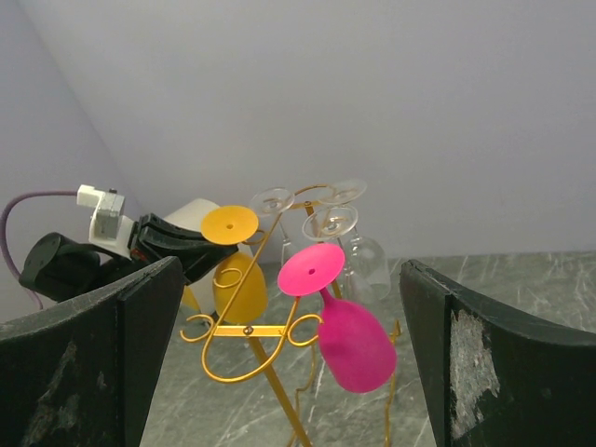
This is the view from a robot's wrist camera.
Operator: distance gripper fingertips→the rack at pixel column 249, row 332?
Options: 37 centimeters | 12 centimeters | 64 centimeters | 21 centimeters
Robot: 21 centimeters
